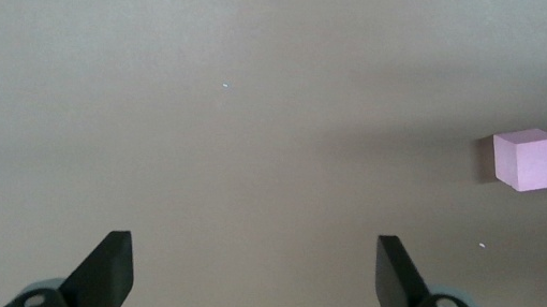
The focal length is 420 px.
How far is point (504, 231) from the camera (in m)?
0.598
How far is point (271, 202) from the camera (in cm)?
59.6
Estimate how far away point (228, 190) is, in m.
0.594
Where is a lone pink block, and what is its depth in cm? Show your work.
Location: (528, 159)
Opposite edges: (527, 130), (532, 190)
Size in pixels = sqrt((532 - 527)^2 + (190 - 130)^2) = 60 px
Real size: about 8.1 cm
Depth = focal length * real size / size in pixels = 420 * 8.1 / 60 = 56.7 cm
